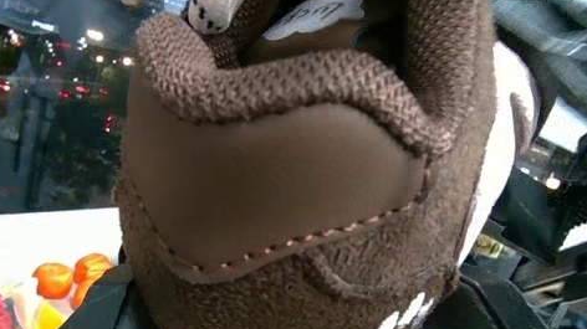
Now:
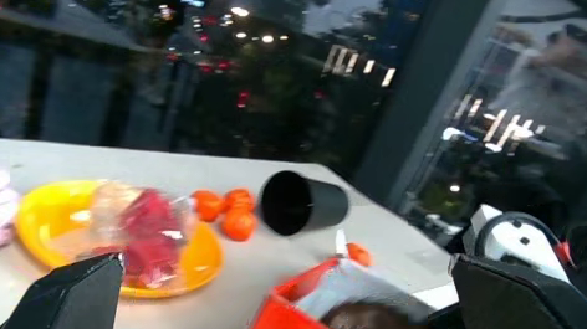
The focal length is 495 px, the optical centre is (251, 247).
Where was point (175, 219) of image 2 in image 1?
[7, 316]
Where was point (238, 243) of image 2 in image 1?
hidden
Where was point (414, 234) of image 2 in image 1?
hidden
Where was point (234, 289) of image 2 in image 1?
out of view
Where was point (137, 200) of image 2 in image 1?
out of view
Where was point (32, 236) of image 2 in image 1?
out of view
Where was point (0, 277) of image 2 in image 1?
out of view
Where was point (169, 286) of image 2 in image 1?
out of view
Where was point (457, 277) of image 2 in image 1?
on the gripper
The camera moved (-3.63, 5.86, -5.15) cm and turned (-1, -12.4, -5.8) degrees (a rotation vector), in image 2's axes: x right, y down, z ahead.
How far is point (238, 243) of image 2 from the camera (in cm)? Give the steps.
In image 1: hidden, so can't triangulate
Estimated depth ≈ 57.6 cm
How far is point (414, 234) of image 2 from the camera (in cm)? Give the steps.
In image 1: hidden, so can't triangulate
Estimated depth ≈ 83.1 cm
